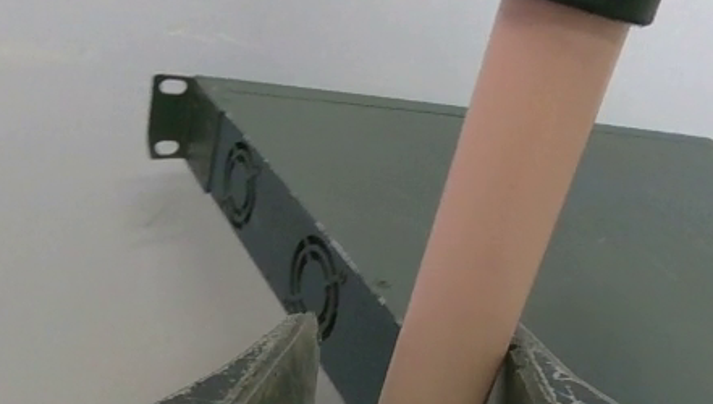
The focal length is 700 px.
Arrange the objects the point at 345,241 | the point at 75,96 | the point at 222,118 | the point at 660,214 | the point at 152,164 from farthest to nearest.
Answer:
the point at 152,164 > the point at 75,96 > the point at 660,214 > the point at 222,118 > the point at 345,241

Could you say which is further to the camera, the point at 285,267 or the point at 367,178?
the point at 367,178

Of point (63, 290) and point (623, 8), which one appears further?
point (63, 290)

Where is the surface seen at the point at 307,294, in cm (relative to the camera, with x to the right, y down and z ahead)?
(-1.6, 3.3, 24.6)

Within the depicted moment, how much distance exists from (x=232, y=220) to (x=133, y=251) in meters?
0.155

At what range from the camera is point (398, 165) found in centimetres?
31.6

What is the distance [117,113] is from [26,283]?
0.365ft

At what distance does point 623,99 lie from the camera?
648mm

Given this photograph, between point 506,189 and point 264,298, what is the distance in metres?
0.424

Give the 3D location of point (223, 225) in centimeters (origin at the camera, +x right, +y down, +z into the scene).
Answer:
(-8.6, 1.6, 47.1)

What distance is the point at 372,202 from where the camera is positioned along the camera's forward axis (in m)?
0.270

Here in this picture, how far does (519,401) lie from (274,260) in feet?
0.577

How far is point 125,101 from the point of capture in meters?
0.405

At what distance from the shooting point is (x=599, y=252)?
0.921ft

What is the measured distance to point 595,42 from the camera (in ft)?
0.323

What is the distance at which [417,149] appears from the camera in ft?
1.117

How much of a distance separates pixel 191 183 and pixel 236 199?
0.481 feet

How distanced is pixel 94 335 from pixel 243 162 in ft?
0.714

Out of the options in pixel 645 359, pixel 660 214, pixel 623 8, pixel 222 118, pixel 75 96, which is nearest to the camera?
pixel 623 8

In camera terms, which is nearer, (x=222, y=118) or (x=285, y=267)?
(x=285, y=267)

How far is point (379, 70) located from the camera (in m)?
0.486

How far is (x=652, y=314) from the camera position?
0.786ft

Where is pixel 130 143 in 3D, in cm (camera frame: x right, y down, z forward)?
(-12.7, -3.3, 41.6)
